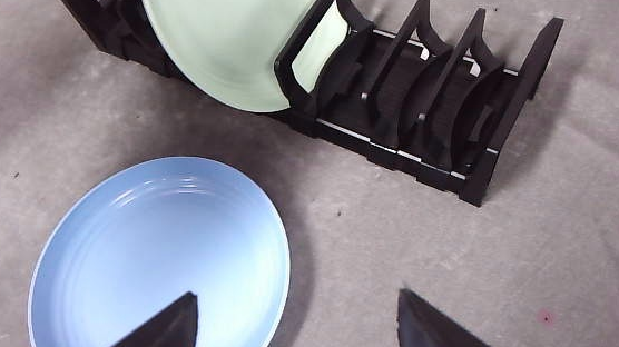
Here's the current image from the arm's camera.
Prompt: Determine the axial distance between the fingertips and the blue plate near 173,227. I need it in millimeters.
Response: 262 mm

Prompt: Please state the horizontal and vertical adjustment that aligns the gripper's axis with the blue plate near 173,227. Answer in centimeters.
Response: 10 cm left, then 10 cm down

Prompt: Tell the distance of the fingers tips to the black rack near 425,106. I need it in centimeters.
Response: 24 cm

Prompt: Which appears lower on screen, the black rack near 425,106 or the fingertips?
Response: the fingertips

